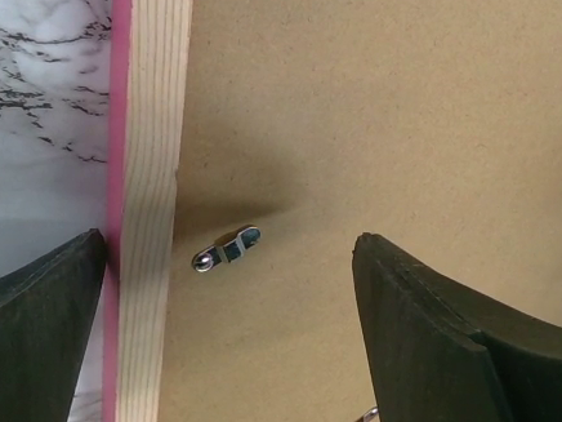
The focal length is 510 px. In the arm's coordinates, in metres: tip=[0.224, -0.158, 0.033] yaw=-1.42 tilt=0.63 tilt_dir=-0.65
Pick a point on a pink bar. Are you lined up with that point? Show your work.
Pink bar: pixel (119, 93)
Spot straight below the gripper: (210, 221)
Gap right in the picture ≈ -0.024 m
Gap up in the picture ≈ 0.046 m
Picture right, in the arm's axes = (cos(yaw), sin(yaw)) = (cos(-1.42), sin(-1.42)) = (0.150, -0.989)
Picture up, in the arm's axes = (-sin(yaw), cos(yaw)) = (0.989, 0.150)
Move = gap right × picture right + gap up × picture up = -0.024 × (0.150, -0.989) + 0.046 × (0.989, 0.150) = (0.042, 0.031) m
New position = tip + move = (0.224, -0.158) + (0.042, 0.031) = (0.266, -0.127) m
Length of the move = √(0.042² + 0.031²) = 0.052 m
Lined up (within 0.02 m)? 0.052 ≥ 0.02, so no
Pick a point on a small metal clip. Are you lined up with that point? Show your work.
Small metal clip: pixel (233, 244)
Spot straight below the gripper: (210, 221)
Gap right in the picture ≈ 0.007 m
Gap up in the picture ≈ -0.011 m
Picture right, in the arm's axes = (cos(yaw), sin(yaw)) = (cos(-1.42), sin(-1.42)) = (0.150, -0.989)
Picture up, in the arm's axes = (-sin(yaw), cos(yaw)) = (0.989, 0.150)
Move = gap right × picture right + gap up × picture up = 0.007 × (0.150, -0.989) + (-0.011) × (0.989, 0.150) = (-0.010, -0.009) m
New position = tip + move = (0.224, -0.158) + (-0.010, -0.009) = (0.214, -0.167) m
Length of the move = √((-0.010)² + (-0.009)²) = 0.013 m
Lined up (within 0.02 m)? 0.013 < 0.02, so yes
